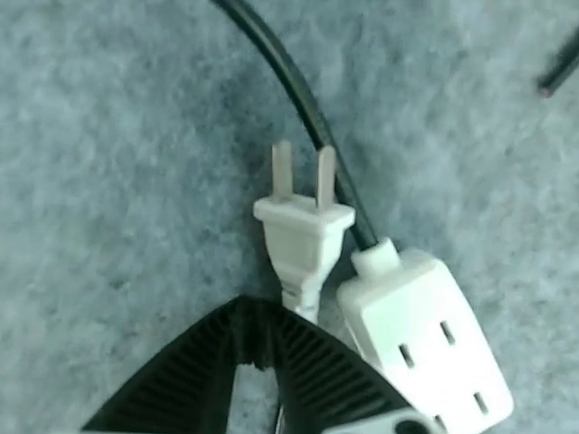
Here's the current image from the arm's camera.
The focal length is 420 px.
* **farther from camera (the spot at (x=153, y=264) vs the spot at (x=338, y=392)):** The spot at (x=153, y=264).
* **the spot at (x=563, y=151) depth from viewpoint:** 11.5 centimeters.
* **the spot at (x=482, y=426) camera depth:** 10.9 centimeters.
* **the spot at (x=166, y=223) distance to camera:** 11.2 centimeters.
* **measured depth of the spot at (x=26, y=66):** 10.3 centimeters.
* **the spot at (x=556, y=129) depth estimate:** 11.3 centimeters.
